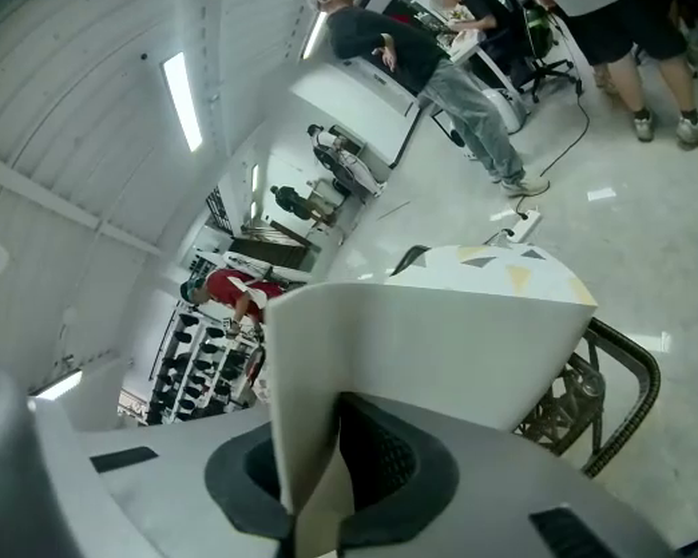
Need depth of the surface at [244, 309] from the camera. around 4.9 feet
In this picture, how far from the camera is the surface at [236, 396]? around 8.3 feet
is the surface at [194, 192] closer than 6 feet to the camera
(yes/no) no
What distance separates the surface at [257, 125] from the camera? around 11.2 feet
How far from the camera would you say the surface at [150, 277] is? around 8.2 feet
Determine whether the surface at [519, 229] or the surface at [230, 289] is closer to the camera. the surface at [519, 229]
